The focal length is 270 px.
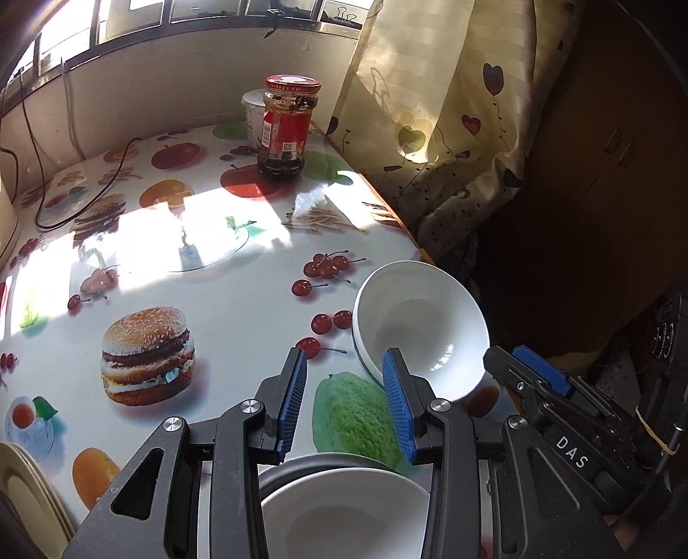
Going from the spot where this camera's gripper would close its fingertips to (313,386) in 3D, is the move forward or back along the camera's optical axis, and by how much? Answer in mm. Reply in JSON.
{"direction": "forward", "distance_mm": 62}

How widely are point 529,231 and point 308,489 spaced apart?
906 mm

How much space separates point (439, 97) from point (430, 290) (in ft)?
1.128

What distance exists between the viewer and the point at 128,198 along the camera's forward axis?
0.246 meters

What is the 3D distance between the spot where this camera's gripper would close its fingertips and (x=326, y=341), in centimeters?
8.7

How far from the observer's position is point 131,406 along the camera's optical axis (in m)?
0.139

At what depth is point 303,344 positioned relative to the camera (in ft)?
0.687

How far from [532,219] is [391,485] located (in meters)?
0.877

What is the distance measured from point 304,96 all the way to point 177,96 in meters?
0.295

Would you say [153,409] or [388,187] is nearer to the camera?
[153,409]

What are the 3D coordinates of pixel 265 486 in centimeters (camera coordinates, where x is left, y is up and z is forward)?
(4.4, -11.2, 11.5)

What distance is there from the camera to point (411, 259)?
0.959ft

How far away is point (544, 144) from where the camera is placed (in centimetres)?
55.0

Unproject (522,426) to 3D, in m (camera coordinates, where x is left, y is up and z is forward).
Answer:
(-0.055, -0.042, 0.059)

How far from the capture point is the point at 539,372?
15.4 centimetres

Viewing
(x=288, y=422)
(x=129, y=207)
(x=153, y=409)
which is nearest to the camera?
(x=288, y=422)

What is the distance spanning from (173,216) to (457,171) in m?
0.504

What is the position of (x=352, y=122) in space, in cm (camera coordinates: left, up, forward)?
(-1.9, 30.7, 42.0)

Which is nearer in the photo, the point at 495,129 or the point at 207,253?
the point at 207,253

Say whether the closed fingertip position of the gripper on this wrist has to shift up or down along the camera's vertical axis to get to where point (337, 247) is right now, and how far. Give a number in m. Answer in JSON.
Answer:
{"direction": "up", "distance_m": 0.079}

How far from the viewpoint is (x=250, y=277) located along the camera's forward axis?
231 millimetres

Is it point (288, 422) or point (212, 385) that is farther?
point (212, 385)

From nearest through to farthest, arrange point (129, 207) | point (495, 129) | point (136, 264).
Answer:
point (136, 264)
point (129, 207)
point (495, 129)

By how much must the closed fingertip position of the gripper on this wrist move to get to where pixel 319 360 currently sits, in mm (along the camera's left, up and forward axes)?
(18, -23, 75)

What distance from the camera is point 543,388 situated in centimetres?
10.7

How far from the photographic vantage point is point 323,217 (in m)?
0.300

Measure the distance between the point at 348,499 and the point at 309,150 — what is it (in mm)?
442
